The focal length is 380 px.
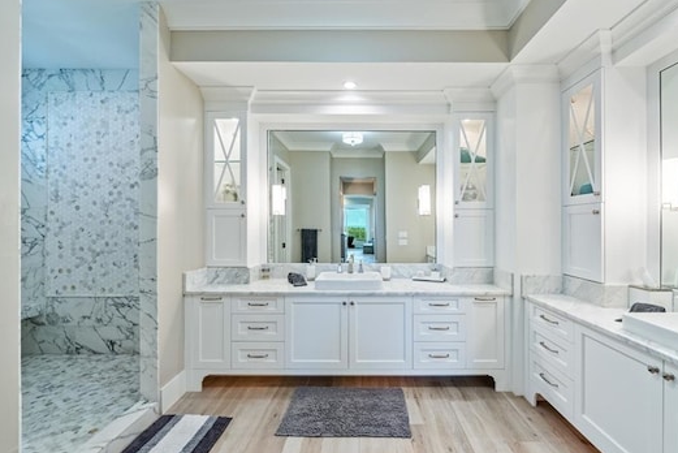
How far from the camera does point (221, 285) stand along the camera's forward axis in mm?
3415

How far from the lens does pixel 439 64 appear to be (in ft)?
9.32

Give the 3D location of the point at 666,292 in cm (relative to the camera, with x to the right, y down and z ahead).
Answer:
(197, 40, 218)

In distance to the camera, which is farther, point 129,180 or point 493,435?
point 129,180

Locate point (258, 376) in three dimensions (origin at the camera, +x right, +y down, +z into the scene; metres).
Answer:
(-0.71, 1.34, 3.43)

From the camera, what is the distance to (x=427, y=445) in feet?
7.42

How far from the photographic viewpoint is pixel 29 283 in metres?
3.81

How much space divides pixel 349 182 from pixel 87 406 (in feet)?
8.82

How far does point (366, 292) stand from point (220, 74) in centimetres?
213

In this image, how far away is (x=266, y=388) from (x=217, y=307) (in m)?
0.78

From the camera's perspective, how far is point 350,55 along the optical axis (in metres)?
2.85

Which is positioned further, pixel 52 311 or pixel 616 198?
pixel 52 311

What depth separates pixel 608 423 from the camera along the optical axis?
6.32ft

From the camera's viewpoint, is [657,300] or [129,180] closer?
[657,300]

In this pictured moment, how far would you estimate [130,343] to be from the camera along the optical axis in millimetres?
3824

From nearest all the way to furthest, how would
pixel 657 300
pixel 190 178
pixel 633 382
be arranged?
pixel 633 382
pixel 657 300
pixel 190 178

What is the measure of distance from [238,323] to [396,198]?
1.85 meters

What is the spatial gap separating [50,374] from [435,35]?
4.15 meters

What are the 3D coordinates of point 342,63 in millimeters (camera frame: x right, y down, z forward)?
(35, -1214, 2873)

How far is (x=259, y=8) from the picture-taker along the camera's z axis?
2853mm

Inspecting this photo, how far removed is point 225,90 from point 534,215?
282cm

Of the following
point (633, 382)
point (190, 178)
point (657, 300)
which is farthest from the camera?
point (190, 178)

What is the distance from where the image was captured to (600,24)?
7.40ft
